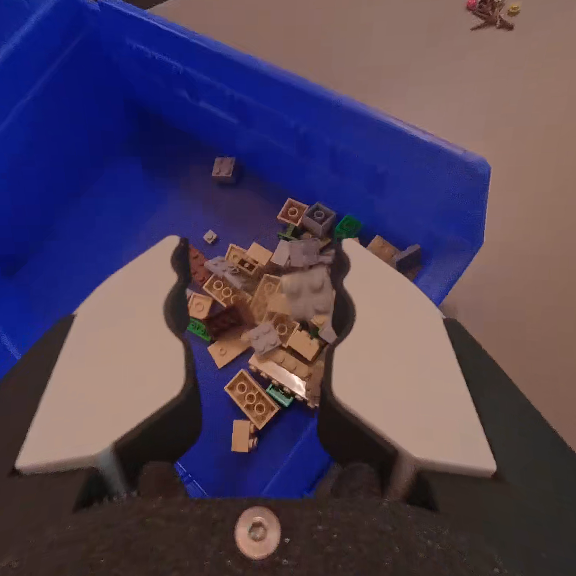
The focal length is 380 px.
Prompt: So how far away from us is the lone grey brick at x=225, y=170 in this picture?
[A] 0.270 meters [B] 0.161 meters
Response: [A] 0.270 meters

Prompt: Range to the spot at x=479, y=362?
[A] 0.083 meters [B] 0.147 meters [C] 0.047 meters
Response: [A] 0.083 meters

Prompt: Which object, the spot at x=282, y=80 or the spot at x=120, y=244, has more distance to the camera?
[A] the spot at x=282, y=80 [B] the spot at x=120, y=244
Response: [B] the spot at x=120, y=244

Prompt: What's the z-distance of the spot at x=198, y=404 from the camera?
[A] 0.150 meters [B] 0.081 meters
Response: [B] 0.081 meters

